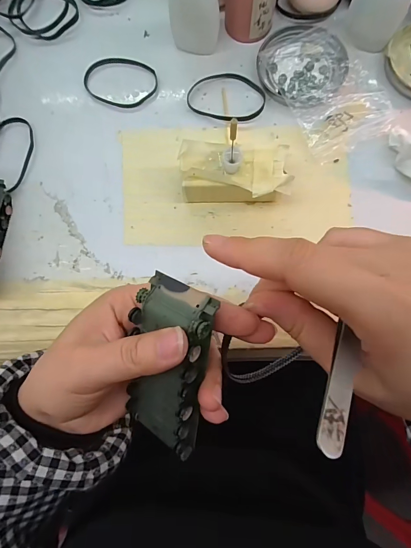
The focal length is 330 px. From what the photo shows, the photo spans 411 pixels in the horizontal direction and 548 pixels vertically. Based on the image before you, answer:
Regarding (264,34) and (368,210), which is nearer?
(368,210)

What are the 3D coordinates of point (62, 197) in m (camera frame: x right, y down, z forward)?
(-0.126, -0.067, 0.294)

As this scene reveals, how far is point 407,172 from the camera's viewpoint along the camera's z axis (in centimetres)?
27.7

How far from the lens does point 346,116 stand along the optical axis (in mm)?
286

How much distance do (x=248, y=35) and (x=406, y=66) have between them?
0.146 m

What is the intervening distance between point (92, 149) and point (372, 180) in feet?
0.811

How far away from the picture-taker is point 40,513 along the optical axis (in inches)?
8.88

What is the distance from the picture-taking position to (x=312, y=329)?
0.150 m

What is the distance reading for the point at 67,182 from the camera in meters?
0.296

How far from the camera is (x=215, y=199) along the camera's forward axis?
0.888ft

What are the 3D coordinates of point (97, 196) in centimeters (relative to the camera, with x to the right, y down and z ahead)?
(-9.5, -6.8, 29.2)

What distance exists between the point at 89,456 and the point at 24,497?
5.1 centimetres

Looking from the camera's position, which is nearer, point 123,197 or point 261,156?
point 261,156

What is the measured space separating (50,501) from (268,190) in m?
0.264

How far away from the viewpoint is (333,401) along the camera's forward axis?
118mm

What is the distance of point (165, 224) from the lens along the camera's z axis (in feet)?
0.934

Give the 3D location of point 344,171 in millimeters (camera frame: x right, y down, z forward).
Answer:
(119, -88, 285)

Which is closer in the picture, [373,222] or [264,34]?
[373,222]

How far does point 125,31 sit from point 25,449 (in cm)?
36.0

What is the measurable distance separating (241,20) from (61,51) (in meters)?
0.173

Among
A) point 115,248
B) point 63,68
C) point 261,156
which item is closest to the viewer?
point 261,156

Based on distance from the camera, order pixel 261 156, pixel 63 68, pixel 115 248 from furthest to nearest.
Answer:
pixel 63 68, pixel 115 248, pixel 261 156

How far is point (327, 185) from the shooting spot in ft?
0.934
